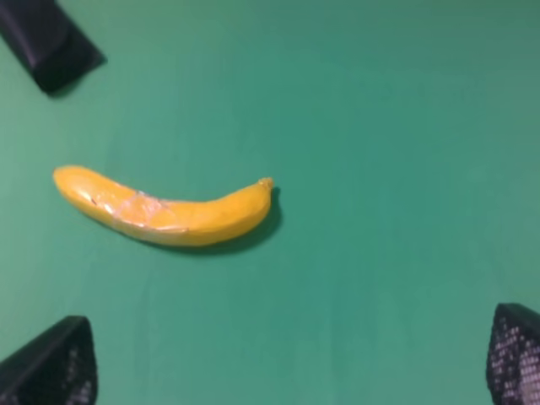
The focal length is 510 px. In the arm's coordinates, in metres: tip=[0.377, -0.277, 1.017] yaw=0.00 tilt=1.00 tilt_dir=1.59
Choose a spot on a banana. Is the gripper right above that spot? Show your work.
Banana: pixel (148, 218)
Going straight down, the gripper lands: below the image
Error right in the image ≈ -0.093 m
Error up in the image ≈ 0.173 m
Image right, in the arm's axes = (cos(yaw), sin(yaw)) = (cos(0.00), sin(0.00)) = (1.000, 0.000)
Image up, in the arm's axes = (-sin(yaw), cos(yaw)) = (0.000, 1.000)
Move = error right * image right + error up * image up = -0.093 * (1.000, 0.000) + 0.173 * (0.000, 1.000) = (-0.093, 0.173) m
New position = tip + move = (0.377, -0.277) + (-0.093, 0.173) = (0.284, -0.104) m
Distance to move = sqrt((-0.093)^2 + 0.173^2) = 0.196 m
Lined up (within 0.02 m)? 0.196 >= 0.02, so no
